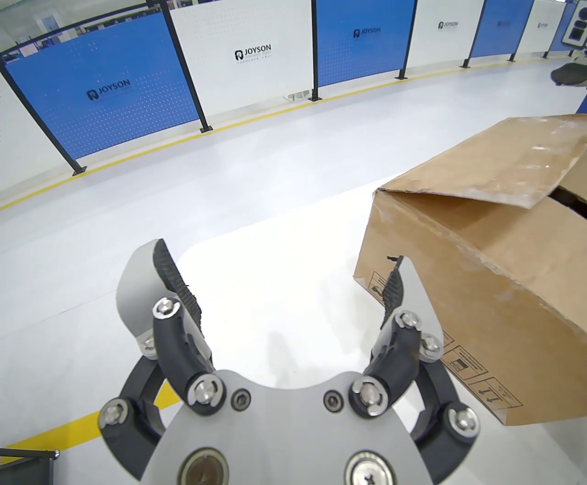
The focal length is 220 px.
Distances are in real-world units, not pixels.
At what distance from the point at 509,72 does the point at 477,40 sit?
0.725 m

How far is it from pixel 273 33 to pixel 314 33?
483 mm

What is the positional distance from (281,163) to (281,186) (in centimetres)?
32.1

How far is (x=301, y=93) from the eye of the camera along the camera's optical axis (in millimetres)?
2685

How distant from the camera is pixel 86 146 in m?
2.093

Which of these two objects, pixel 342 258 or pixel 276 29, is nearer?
pixel 342 258

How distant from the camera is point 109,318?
1.093 metres

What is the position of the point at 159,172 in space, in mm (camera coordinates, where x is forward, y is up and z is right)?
(1930, 665, -1126)

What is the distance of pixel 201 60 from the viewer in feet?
6.608

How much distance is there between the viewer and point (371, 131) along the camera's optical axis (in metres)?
2.039

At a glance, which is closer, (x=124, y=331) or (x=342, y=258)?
(x=342, y=258)

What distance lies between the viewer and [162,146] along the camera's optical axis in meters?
2.280

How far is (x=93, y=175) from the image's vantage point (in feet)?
6.751

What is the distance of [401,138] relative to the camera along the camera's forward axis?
191.3cm

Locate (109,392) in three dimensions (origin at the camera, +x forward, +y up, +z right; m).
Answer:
(0.880, -0.620, -0.752)

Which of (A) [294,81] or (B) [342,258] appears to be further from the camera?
(A) [294,81]

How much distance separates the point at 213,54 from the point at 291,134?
1.068 metres

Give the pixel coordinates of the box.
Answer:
(481, 275)
